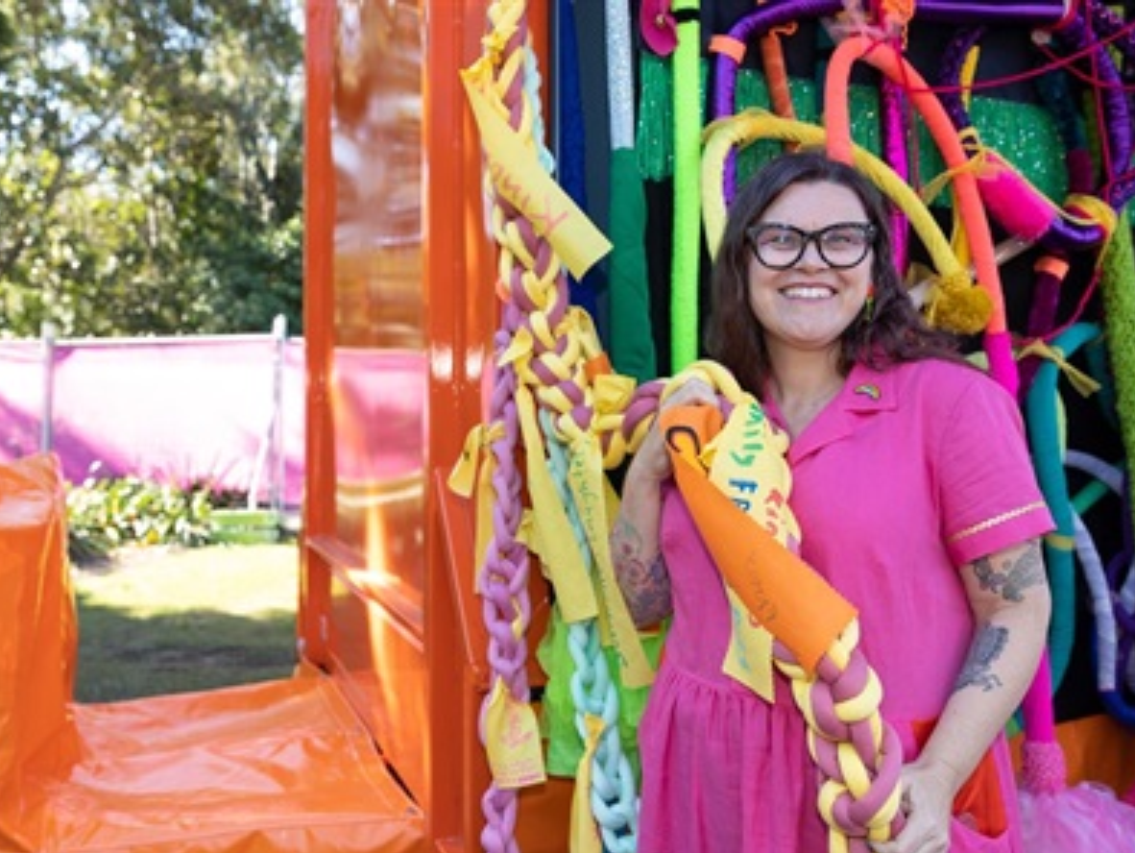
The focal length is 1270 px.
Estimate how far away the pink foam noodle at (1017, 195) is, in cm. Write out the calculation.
Edge pixels: (979, 170), (1047, 232)
True span ≈ 16.9 cm
Span in pixels = √((1047 − 979)² + (232 − 170)²) = 92 px
Distance = focal length × true span ÷ span in pixels = 1270 × 16.9 ÷ 92 = 233.3 cm
